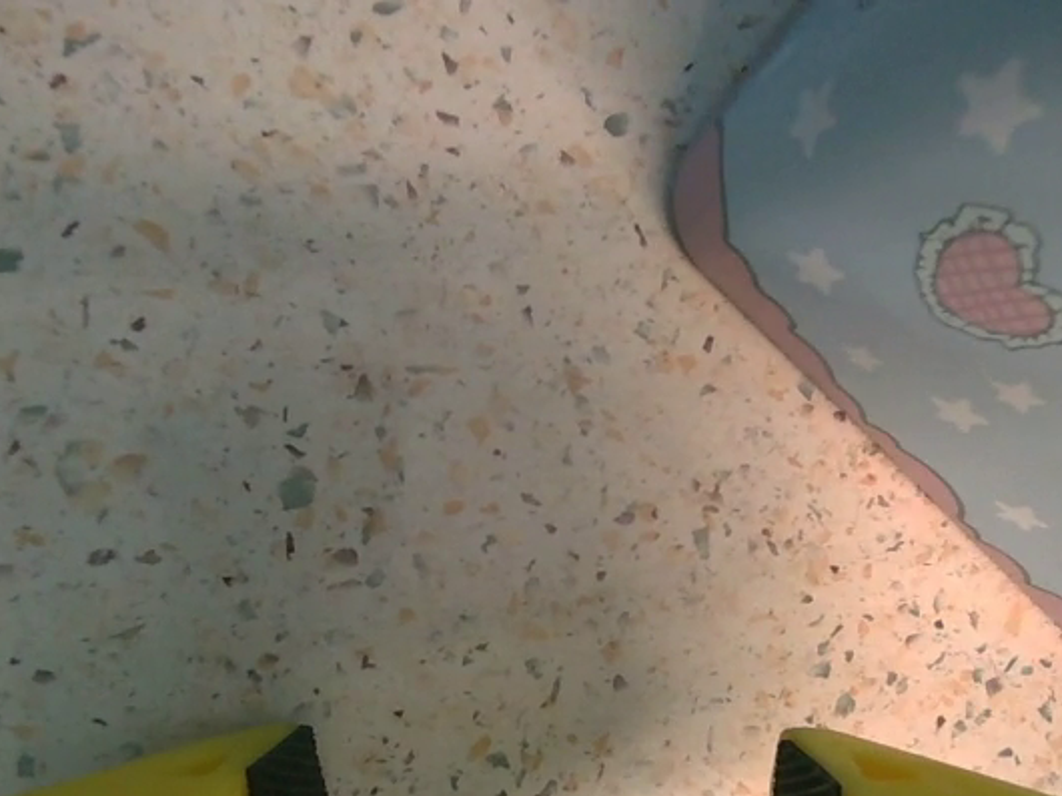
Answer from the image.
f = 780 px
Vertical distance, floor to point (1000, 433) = 0.9 inches
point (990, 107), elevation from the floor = 1.7 inches
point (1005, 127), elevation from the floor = 1.8 inches
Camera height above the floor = 3.8 inches
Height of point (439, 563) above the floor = 0.0 inches
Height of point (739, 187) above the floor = 0.6 inches
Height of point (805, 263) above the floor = 0.7 inches
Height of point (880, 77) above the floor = 1.4 inches
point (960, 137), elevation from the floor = 1.6 inches
